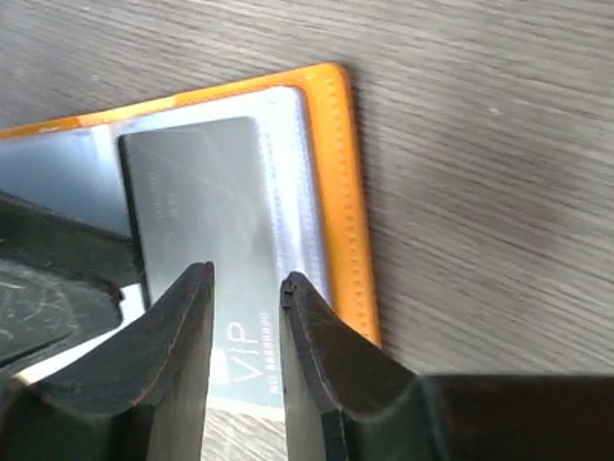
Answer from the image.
### Please report the distance between the lens and point <189, 172>.
176 millimeters.

### Depth to point <521, 296>, please.
149 millimeters.

### Of point <104, 123> and point <377, 39>, which sits deeper in the scene?
Point <104, 123>.

### How far away does point <311, 9> sit from the point where this was shot?
159 millimeters.

### Along the viewing direction, how far away is point <31, 331>?
156 millimeters.

### What distance is point <476, 141> from the camera at?
146 millimeters.

### what is distance between point <476, 141> and point <189, 172>
81 millimeters.

